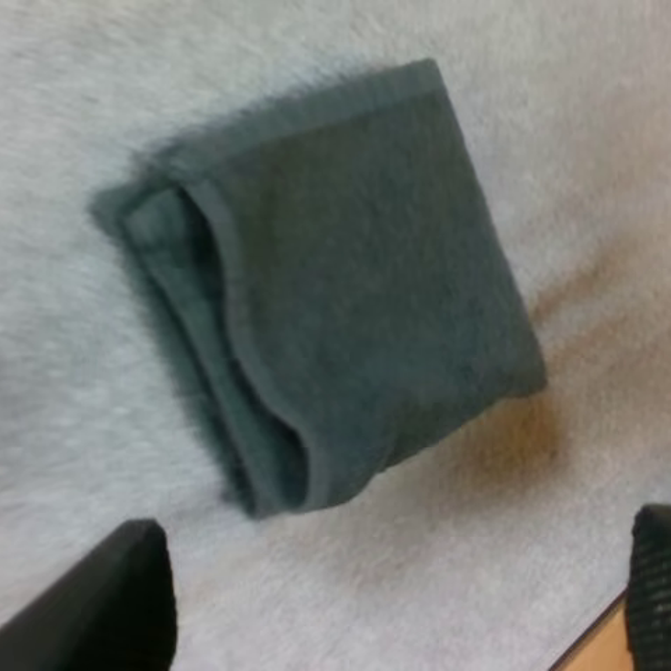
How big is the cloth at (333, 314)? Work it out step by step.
True span: about 14.7 cm
Endpoints: (258, 115), (391, 465)
Apparent span = sqrt((391 - 258)^2 + (465 - 115)^2) = 374 px
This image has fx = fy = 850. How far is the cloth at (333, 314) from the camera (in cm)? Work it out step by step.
Distance = focal length * true span / apparent span = 850 * 14.7 / 374 = 33.4 cm
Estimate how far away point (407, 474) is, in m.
0.352
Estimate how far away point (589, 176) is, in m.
0.443
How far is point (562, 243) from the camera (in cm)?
42.5
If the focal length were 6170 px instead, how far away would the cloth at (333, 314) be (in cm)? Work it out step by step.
Distance = focal length * true span / apparent span = 6170 * 14.7 / 374 = 242.5 cm
